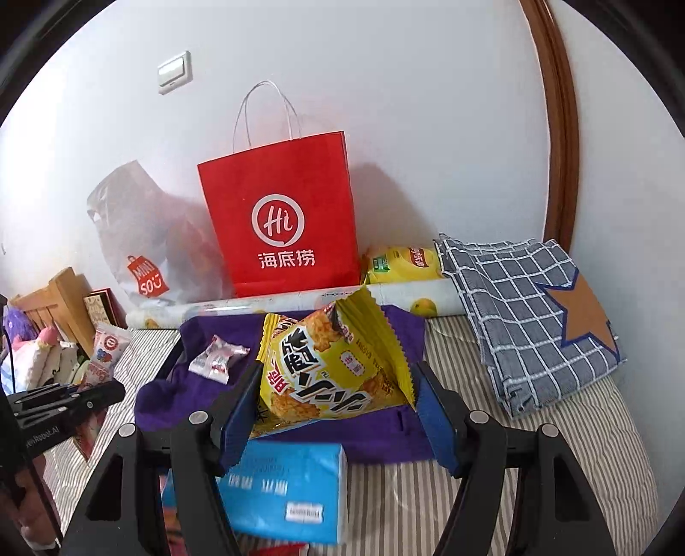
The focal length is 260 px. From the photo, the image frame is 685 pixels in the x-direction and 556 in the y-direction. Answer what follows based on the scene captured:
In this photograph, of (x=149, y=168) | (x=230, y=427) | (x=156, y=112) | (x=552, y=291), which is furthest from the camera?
(x=149, y=168)

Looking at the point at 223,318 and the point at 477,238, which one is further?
the point at 477,238

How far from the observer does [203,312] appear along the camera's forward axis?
401 millimetres

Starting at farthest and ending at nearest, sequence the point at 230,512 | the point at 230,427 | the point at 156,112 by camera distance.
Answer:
the point at 156,112 > the point at 230,512 > the point at 230,427

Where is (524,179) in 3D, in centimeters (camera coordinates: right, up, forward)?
(39.6, 25.1, 41.6)

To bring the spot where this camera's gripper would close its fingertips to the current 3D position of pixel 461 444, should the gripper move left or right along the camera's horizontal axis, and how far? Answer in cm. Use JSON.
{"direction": "right", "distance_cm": 3.4}

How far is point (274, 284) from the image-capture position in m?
0.440

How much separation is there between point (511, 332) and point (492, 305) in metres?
0.044

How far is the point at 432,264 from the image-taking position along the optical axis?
447 mm

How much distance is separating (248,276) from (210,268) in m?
0.087

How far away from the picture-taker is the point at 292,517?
0.443 ft

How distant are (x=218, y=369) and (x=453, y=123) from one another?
567 millimetres

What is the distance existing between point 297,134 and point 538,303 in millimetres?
499

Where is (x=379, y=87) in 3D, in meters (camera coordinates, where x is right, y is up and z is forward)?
(0.073, 0.376, 0.357)

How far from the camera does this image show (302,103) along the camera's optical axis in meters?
0.381

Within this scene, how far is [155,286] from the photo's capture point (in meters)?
0.412

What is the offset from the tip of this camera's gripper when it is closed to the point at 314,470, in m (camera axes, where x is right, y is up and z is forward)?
(-0.019, -0.094, 0.039)

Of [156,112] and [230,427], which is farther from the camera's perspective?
[156,112]

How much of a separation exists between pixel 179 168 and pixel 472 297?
601 mm

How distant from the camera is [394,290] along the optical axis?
1.267 ft

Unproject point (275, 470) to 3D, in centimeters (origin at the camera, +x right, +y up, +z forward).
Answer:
(-4.9, -13.3, 16.7)

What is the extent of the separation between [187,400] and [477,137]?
2.157ft

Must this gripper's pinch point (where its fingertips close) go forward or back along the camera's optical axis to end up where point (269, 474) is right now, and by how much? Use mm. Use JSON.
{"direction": "forward", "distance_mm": 35}

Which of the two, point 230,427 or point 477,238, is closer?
point 230,427

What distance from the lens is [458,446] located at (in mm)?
60

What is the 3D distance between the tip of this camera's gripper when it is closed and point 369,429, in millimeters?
152

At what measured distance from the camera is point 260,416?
0.095 metres
